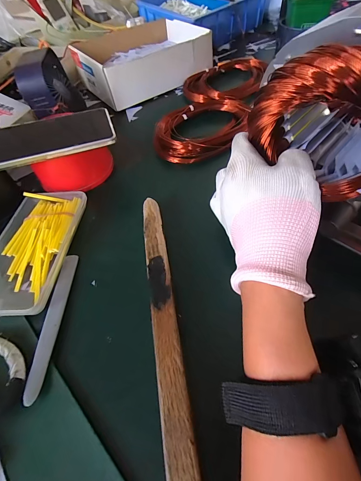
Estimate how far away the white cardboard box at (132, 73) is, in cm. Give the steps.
Opposite edges: (78, 73), (211, 36)
Physical size parallel to the image plane ≈ 28.9 cm
Size in pixels = √((211 − 78)² + (73 − 36)²) = 138 px
Focal length ≈ 270 px
Distance = focal length × physical size / size in pixels = 270 × 28.9 / 138 = 56.5 cm
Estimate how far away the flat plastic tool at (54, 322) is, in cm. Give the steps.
Opposite edges: (72, 255), (27, 407)
Physical size parallel to the image plane ≈ 14.7 cm
Size in pixels = √((72 − 27)² + (407 − 255)²) = 159 px
Distance = focal length × physical size / size in pixels = 270 × 14.7 / 159 = 25.0 cm
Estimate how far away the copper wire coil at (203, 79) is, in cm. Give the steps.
Opposite edges: (185, 81), (262, 78)
Physical size parallel to the image plane ≈ 15.3 cm
Size in pixels = √((262 − 185)² + (81 − 78)²) = 77 px
Distance = focal length × physical size / size in pixels = 270 × 15.3 / 77 = 53.6 cm
